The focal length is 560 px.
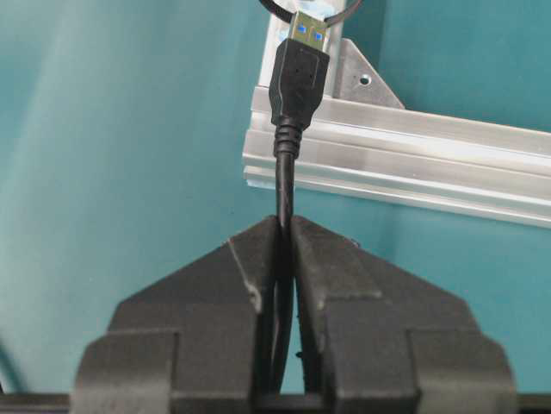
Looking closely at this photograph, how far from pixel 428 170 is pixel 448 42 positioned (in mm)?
83

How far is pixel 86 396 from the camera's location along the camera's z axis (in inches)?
2.93

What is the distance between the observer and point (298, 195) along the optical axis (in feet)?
0.788

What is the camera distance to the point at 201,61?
0.844 feet

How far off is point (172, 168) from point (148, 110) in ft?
0.098

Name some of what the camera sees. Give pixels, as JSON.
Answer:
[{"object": "wire", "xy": [284, 185]}]

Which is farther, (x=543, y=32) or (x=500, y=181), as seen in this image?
(x=543, y=32)

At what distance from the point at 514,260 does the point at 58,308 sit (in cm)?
18.8

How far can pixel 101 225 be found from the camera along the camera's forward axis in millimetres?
236

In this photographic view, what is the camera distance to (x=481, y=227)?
0.778 feet

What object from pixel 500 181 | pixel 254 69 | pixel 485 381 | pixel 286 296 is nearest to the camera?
pixel 485 381

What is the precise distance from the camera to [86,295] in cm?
22.8

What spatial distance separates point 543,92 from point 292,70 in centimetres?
16.2

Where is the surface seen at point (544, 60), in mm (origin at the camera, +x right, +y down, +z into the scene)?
(127, -72, 260)

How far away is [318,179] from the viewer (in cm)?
22.7

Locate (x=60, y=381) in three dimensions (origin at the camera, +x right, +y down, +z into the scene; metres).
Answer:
(-0.083, 0.065, 0.219)

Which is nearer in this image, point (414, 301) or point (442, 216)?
point (414, 301)

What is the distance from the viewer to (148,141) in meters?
0.247
